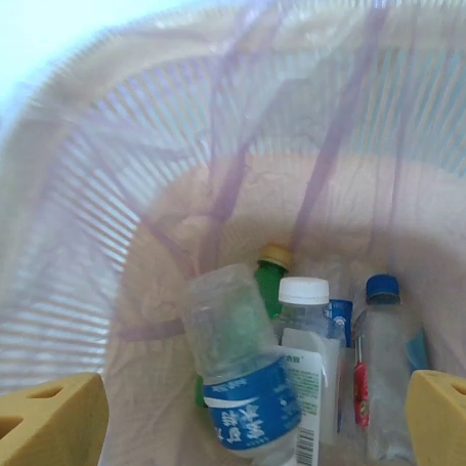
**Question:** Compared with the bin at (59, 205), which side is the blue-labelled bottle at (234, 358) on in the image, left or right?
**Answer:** Right.

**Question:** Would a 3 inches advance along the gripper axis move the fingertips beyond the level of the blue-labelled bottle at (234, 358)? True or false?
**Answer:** False.

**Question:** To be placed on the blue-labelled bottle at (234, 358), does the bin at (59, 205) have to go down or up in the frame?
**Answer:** Down.

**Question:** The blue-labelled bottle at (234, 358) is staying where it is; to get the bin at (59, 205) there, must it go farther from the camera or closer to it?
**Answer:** Farther.

